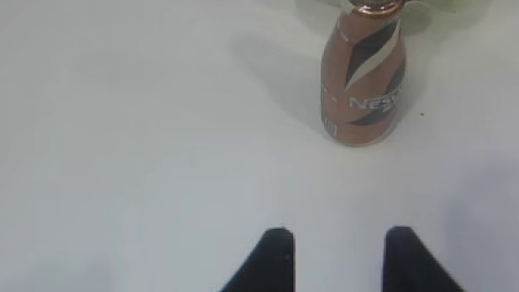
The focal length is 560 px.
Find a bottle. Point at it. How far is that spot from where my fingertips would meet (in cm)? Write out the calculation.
Where the fingertips would meet: pixel (338, 268), depth ≈ 12.0 cm
Bottle: pixel (364, 57), depth ≈ 34.5 cm
Forward = object depth - fingertip depth = 34.5 - 12.0 = 22.5 cm
Right of the fingertips ≈ 2.0 cm
Down from the fingertips ≈ -7.0 cm
Total distance = √(forward² + right² + down²) = √(22.5² + 2.0² + (-7.0)²) = 23.6 cm
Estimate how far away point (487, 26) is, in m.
0.499
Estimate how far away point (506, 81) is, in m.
0.465
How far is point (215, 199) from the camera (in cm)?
40.2
